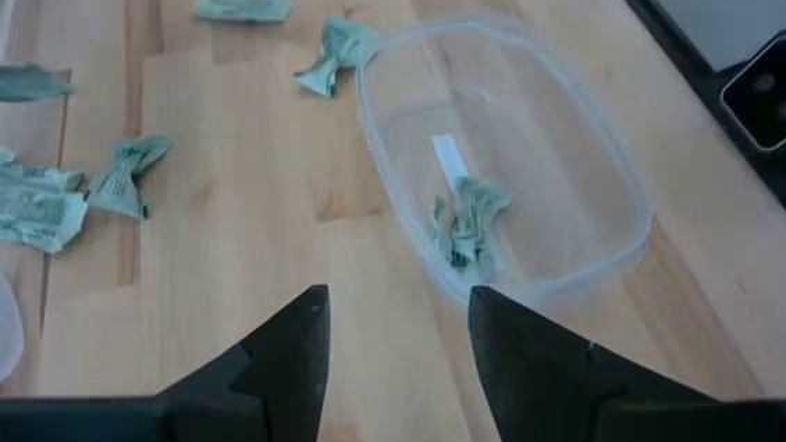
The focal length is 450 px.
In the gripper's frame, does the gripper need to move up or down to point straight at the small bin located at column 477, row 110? up
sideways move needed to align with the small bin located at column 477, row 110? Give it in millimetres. right by 56
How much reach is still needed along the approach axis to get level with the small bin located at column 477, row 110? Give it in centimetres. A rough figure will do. 17
